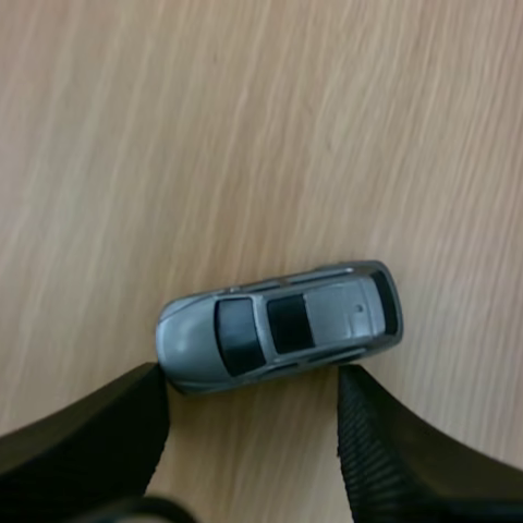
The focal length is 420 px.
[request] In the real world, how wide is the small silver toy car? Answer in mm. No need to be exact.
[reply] 25
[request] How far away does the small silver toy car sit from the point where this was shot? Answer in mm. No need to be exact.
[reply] 107
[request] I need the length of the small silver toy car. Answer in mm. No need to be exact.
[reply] 65
